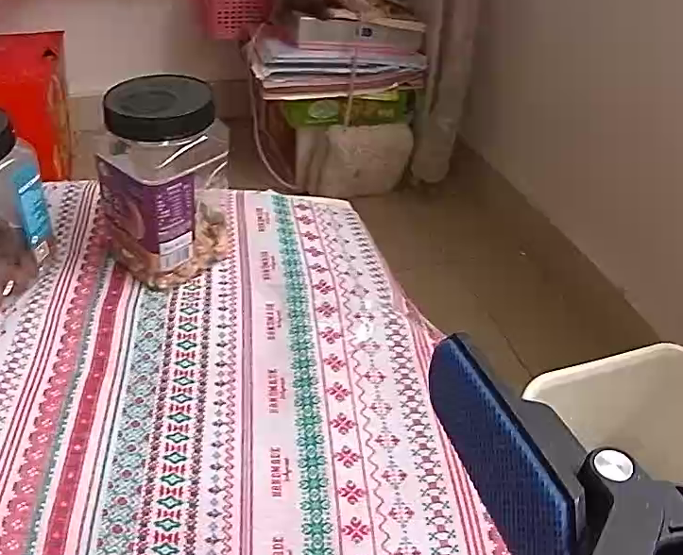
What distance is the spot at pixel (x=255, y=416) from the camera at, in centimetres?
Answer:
About 41.8 cm from the camera.
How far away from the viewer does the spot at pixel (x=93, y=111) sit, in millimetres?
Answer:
Roughly 1247 mm.
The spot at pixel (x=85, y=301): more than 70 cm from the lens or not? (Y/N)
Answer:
N
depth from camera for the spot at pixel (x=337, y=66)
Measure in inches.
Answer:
The spot at pixel (x=337, y=66) sits about 38.8 in away.
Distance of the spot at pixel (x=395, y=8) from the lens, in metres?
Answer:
The spot at pixel (x=395, y=8) sits about 1.023 m away.
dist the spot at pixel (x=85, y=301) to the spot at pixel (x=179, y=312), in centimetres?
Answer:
It's about 8.7 cm.
